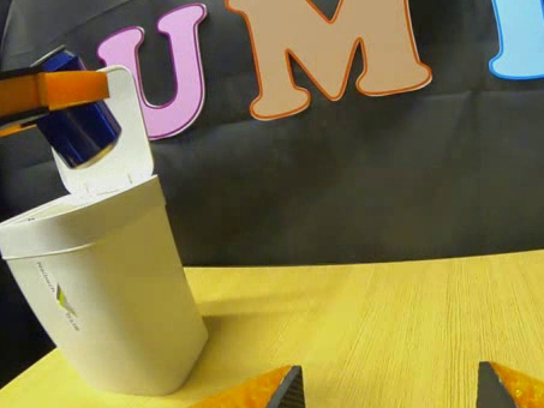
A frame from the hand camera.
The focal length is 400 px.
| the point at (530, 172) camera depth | 58.0 centimetres. |
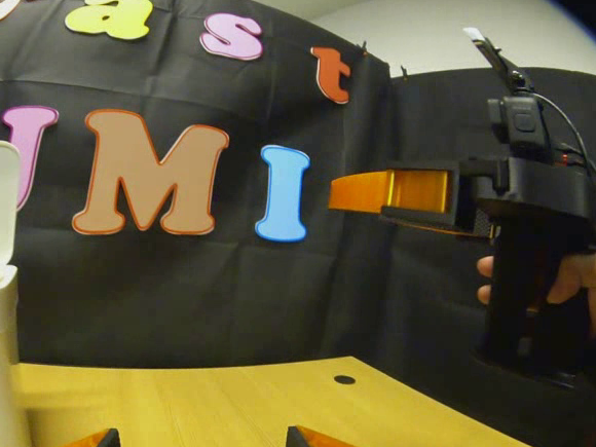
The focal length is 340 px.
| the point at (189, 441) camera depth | 33.1 centimetres. |
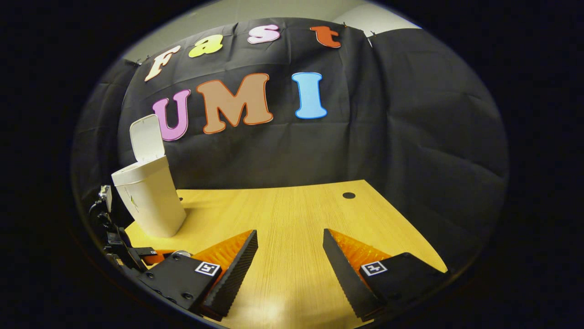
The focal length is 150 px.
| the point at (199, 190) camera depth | 68.6 centimetres. |
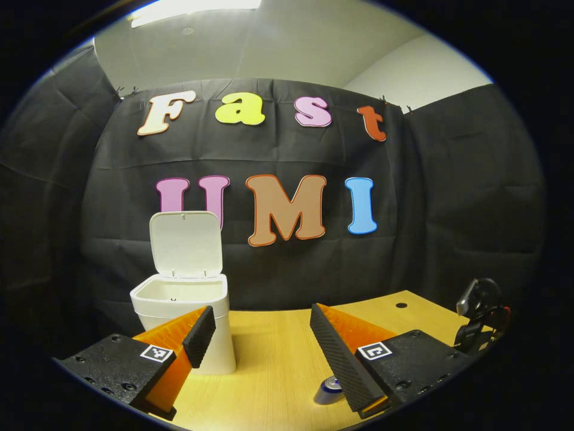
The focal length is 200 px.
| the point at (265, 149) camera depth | 72.0 centimetres. |
